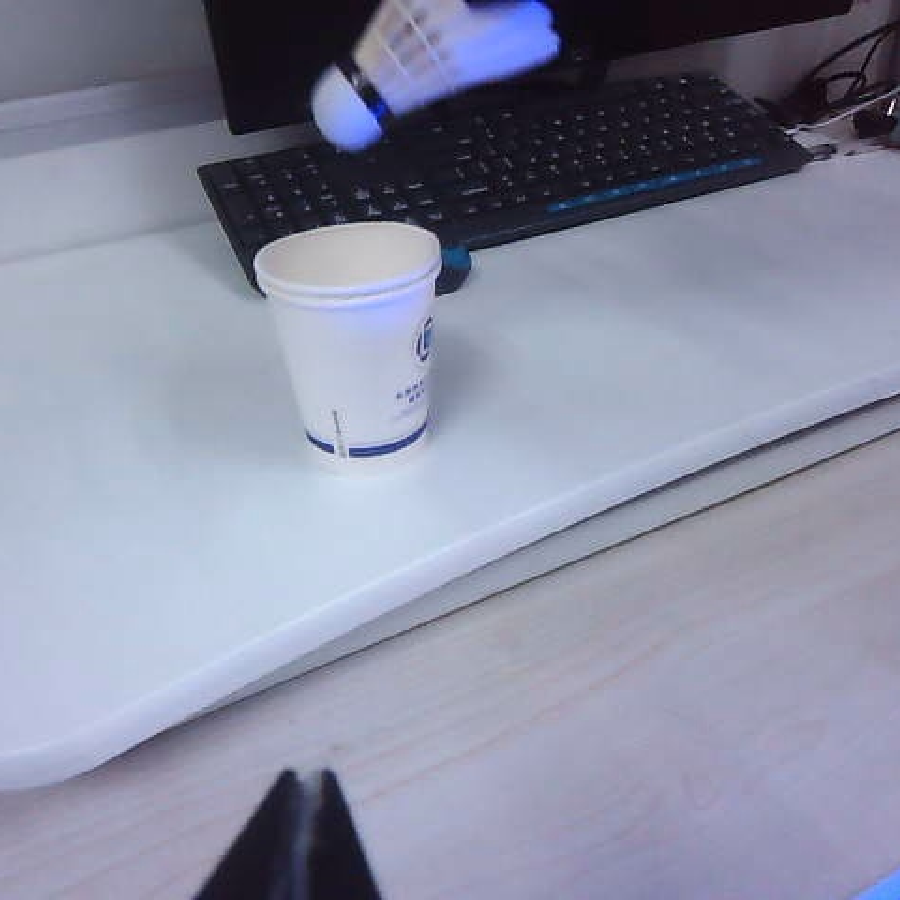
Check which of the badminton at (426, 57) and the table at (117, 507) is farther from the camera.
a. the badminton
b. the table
b

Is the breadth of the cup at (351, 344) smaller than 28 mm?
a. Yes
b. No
b

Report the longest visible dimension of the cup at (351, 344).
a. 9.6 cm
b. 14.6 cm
a

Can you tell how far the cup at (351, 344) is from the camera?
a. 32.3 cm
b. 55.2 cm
a

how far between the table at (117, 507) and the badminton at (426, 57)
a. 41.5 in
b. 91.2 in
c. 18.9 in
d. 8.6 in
d

